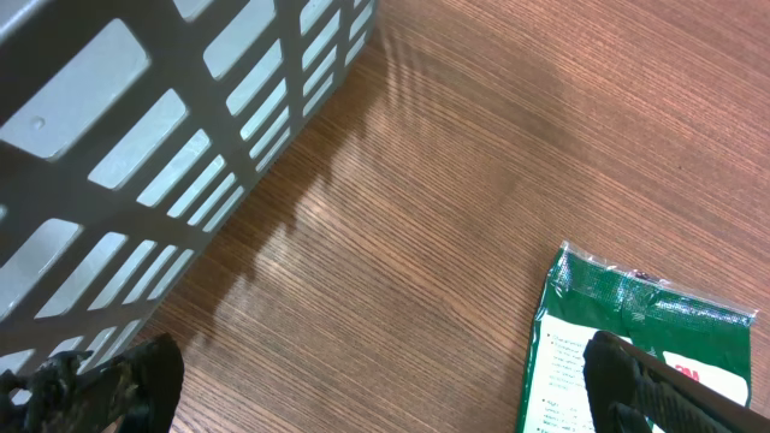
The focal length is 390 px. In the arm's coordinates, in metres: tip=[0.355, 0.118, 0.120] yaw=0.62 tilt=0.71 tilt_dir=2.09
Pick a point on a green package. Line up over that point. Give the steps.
Green package: at (688, 328)
Going straight down, the gripper lands at: (364, 333)
Error right in the picture: about 0.199 m
Error up in the picture: about 0.003 m
Picture right, in the arm's axes = (cos(yaw), sin(yaw)) = (cos(0.62), sin(0.62)) = (0.814, 0.581)
Picture up, in the arm's axes = (-sin(yaw), cos(yaw)) = (-0.581, 0.814)
Move = error right * picture right + error up * picture up = 0.199 * (0.814, 0.581) + 0.003 * (-0.581, 0.814) = (0.160, 0.118) m
Target = tip + move = (0.355, 0.118) + (0.160, 0.118) = (0.515, 0.236) m
Distance to move = sqrt(0.160^2 + 0.118^2) = 0.199 m
Lined up to begin with (within 0.02 m)? 0.199 >= 0.02, so no
